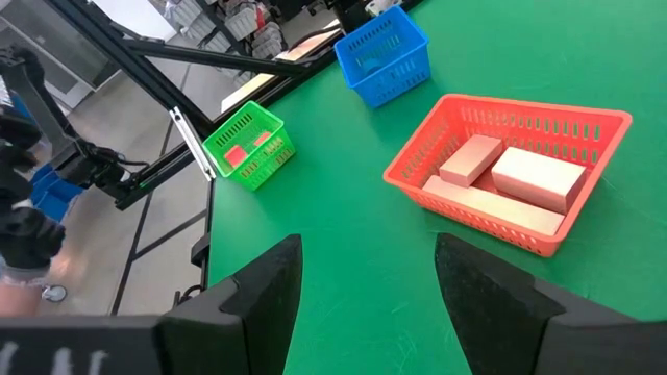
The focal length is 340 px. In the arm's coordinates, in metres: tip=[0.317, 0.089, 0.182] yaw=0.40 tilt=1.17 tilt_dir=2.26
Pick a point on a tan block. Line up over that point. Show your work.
Tan block: pixel (501, 207)
Spot straight below the gripper: (502, 371)
Error right in the image ≈ 0.038 m
Error up in the image ≈ 0.114 m
Image right, in the arm's axes = (cos(yaw), sin(yaw)) = (cos(0.40), sin(0.40)) = (0.921, 0.389)
Image up, in the arm's axes = (-sin(yaw), cos(yaw)) = (-0.389, 0.921)
Move = error right * image right + error up * image up = 0.038 * (0.921, 0.389) + 0.114 * (-0.389, 0.921) = (-0.009, 0.120) m
Target = tip + move = (0.317, 0.089) + (-0.009, 0.120) = (0.308, 0.209) m
Distance to move = sqrt((-0.009)^2 + 0.120^2) = 0.120 m
Lined up to begin with (within 0.02 m)? 0.120 >= 0.02, so no
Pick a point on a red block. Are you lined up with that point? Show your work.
Red block: pixel (480, 150)
Spot straight below the gripper: (502, 371)
Error right in the image ≈ 0.040 m (measured parallel to the ground, though from here the point appears left of the landing spot)
Error up in the image ≈ 0.175 m
Image right, in the arm's axes = (cos(yaw), sin(yaw)) = (cos(0.40), sin(0.40)) = (0.921, 0.389)
Image up, in the arm's axes = (-sin(yaw), cos(yaw)) = (-0.389, 0.921)
Move = error right * image right + error up * image up = 0.040 * (0.921, 0.389) + 0.175 * (-0.389, 0.921) = (-0.031, 0.177) m
Target = tip + move = (0.317, 0.089) + (-0.031, 0.177) = (0.286, 0.266) m
Distance to move = sqrt((-0.031)^2 + 0.177^2) = 0.180 m
Lined up (within 0.02 m)? 0.180 >= 0.02, so no
